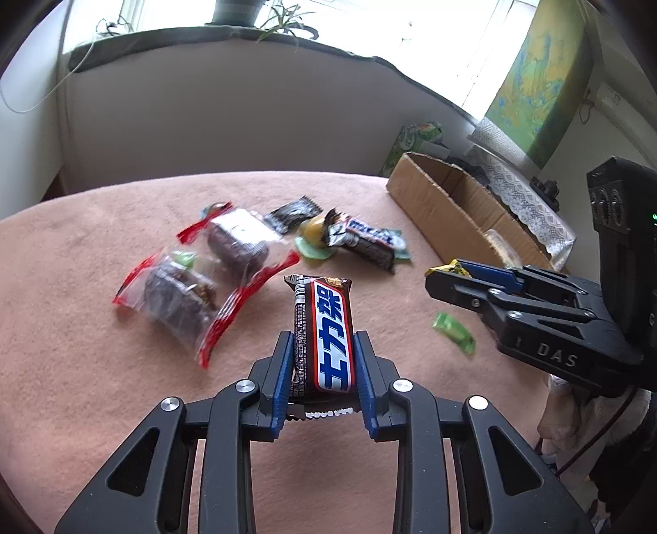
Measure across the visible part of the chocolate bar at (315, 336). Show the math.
Real size ~ 2.7 cm
Opposite edges: (294, 338), (352, 335)
Apparent size = sqrt((352 - 294)**2 + (338 - 335)**2) = 58 px
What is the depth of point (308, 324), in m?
0.114
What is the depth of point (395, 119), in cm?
76.1
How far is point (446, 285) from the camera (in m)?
0.141
